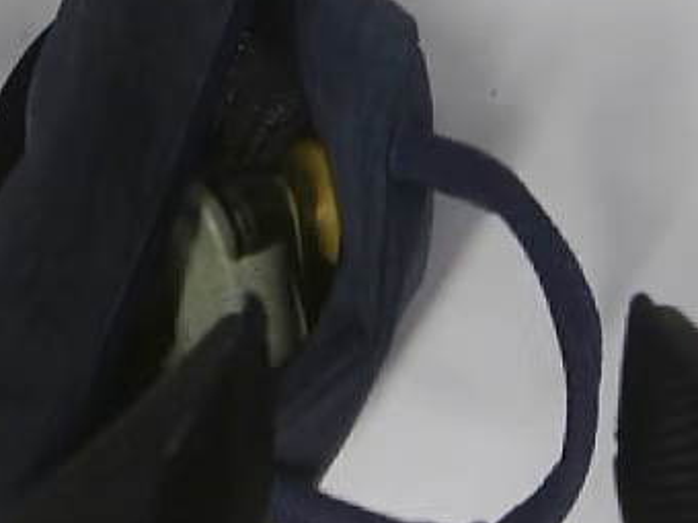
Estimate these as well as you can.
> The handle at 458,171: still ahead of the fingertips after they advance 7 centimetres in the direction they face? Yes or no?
yes
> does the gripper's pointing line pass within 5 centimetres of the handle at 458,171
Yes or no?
yes
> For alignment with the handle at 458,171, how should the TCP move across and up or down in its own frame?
right: 0.6 centimetres, down: 3.9 centimetres
